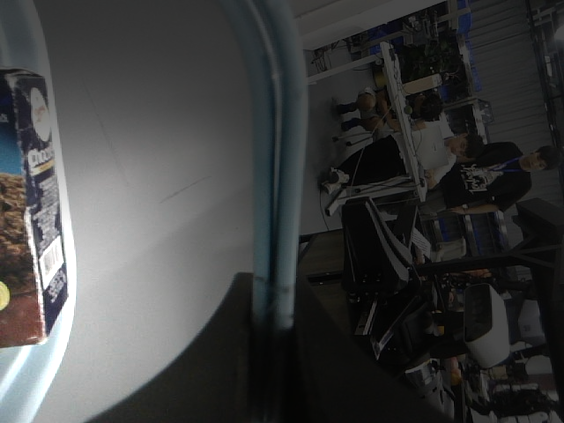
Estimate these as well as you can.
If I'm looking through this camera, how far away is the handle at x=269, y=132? 0.088 m.
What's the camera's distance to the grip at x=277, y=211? 0.093 m.
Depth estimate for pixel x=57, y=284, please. 0.217 m.
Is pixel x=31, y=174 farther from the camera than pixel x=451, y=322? No.
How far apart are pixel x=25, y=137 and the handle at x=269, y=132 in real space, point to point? 0.142 m.
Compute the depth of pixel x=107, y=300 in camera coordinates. 1.322 m.
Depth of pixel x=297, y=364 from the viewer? 0.077 m.
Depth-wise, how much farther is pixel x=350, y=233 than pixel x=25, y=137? 0.181 m.
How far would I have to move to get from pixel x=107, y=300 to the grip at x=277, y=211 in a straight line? 1.363 m.
